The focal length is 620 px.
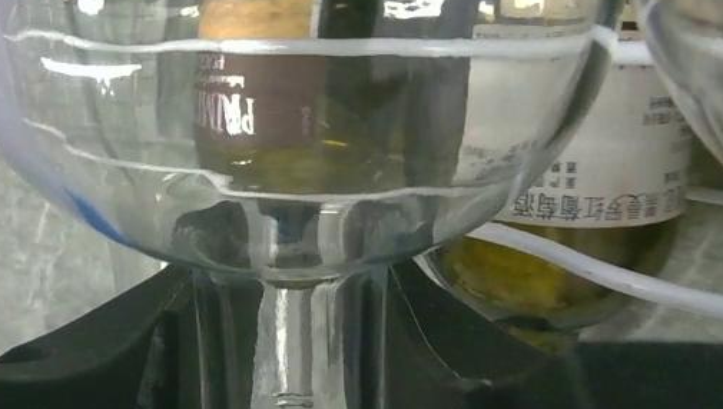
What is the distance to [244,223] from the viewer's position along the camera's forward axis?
89mm

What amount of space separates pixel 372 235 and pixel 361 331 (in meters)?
0.018

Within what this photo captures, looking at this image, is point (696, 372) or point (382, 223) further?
point (382, 223)

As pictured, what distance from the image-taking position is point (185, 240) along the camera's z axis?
9.2 centimetres

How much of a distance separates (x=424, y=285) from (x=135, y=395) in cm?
4.9

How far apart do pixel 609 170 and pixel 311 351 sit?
8.4 cm

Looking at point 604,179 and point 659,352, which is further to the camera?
point 604,179

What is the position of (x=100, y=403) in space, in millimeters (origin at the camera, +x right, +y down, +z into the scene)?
(-26, 20, 62)

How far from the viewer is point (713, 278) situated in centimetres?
20.4

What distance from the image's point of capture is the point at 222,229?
90mm

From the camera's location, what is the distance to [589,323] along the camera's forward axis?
179 millimetres

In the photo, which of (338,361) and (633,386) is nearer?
(633,386)

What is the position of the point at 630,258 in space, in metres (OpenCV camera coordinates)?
(0.066, 0.013, 0.157)

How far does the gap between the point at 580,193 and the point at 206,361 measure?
0.299 feet

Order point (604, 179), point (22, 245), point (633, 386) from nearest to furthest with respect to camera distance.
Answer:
point (633, 386) < point (604, 179) < point (22, 245)

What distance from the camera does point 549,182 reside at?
0.147m

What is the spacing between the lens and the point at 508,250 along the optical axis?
169 millimetres

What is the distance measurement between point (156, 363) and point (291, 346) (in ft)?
0.084

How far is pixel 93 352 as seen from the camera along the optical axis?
2.89 inches

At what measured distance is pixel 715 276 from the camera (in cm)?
20.3

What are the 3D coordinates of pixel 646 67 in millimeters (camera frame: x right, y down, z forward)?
(64, -31, 141)

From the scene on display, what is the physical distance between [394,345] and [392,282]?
0.74 inches

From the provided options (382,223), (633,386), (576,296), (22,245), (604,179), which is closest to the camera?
(633,386)
